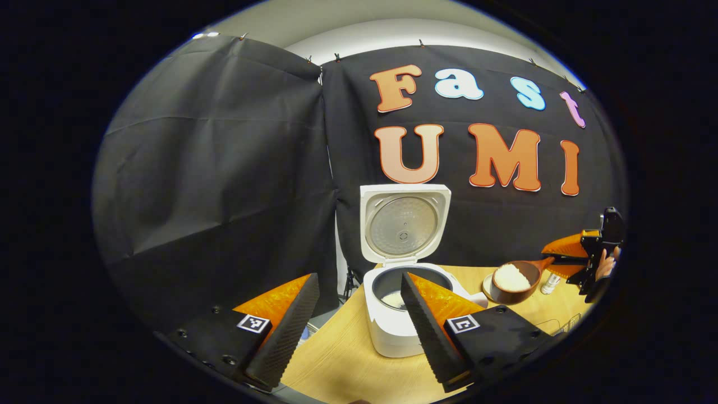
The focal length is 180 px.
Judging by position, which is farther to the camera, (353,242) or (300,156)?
(353,242)

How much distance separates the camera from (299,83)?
0.725 meters

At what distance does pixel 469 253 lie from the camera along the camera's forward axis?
701 millimetres

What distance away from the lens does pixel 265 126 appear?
56.5 centimetres

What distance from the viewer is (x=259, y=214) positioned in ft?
1.879

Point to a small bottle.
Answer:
(550,283)

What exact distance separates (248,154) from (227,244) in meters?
0.348

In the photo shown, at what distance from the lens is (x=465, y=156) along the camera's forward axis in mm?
637

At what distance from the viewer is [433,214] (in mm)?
449

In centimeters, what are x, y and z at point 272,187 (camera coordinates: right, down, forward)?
(-33.1, -6.9, 62.6)

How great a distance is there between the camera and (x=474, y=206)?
2.165ft

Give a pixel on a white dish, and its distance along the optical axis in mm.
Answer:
[486, 287], 457 mm

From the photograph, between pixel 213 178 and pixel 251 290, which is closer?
pixel 213 178

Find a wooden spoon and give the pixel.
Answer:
[519, 278]

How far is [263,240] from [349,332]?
1.520ft

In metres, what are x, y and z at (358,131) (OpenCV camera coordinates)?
(-0.008, -0.434, 0.883)

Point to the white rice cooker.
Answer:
[392, 328]

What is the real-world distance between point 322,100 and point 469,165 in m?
0.886

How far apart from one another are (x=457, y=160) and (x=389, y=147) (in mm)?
329

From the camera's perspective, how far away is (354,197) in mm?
979

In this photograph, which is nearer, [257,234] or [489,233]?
[257,234]
